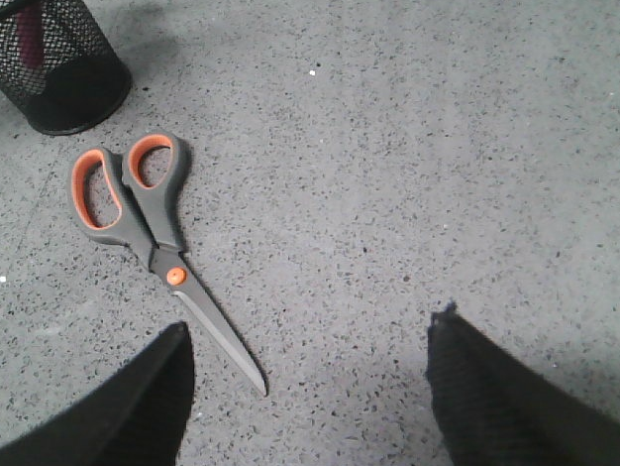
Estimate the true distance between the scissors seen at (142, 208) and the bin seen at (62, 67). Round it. 12 centimetres
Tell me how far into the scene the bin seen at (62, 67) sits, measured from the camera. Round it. 33 centimetres
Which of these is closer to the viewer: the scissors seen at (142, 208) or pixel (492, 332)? Pixel (492, 332)
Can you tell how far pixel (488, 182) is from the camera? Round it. 27 centimetres
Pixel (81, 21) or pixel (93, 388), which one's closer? Pixel (93, 388)
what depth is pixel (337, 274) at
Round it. 26 centimetres
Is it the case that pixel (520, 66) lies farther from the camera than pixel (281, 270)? Yes
